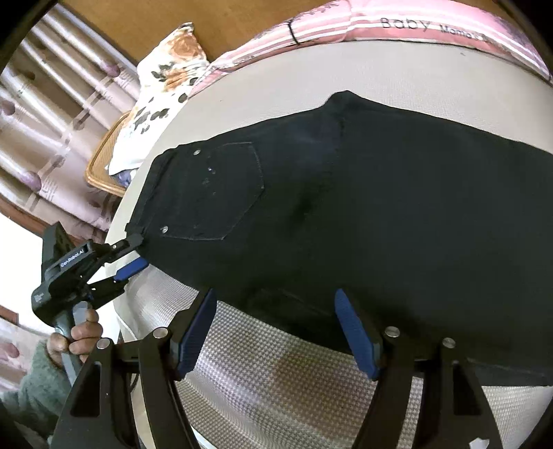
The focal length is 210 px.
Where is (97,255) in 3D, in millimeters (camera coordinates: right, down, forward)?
(-222, 27, 197)

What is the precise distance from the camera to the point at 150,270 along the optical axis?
0.829 feet

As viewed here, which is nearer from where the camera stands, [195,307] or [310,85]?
[195,307]

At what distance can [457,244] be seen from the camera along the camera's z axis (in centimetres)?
10.4

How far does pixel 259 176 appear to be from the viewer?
0.211 meters

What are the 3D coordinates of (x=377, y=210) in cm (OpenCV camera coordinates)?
(7.5, -1.8, 14.3)

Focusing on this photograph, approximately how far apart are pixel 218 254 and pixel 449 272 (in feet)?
0.625

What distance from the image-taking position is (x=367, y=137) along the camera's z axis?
0.548 feet

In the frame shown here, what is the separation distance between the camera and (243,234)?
0.192 metres

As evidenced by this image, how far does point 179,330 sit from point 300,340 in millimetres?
91

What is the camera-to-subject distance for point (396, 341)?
66mm

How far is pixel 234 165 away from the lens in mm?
237

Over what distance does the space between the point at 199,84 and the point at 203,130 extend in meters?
0.320

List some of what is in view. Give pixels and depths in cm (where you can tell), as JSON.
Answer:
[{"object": "floral pillow", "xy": [162, 85], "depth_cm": 61.5}, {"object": "wicker basket", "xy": [104, 172], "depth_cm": 67.7}, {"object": "green sleeve", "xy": [38, 379]}, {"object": "curtain", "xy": [51, 120]}, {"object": "pink striped blanket", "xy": [380, 31]}, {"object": "grey woven mattress", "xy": [276, 379], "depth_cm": 13.0}]

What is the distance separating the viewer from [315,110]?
208mm

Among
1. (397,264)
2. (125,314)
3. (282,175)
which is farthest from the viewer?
(125,314)

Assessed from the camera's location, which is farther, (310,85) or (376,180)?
(310,85)

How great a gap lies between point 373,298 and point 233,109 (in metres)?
0.371
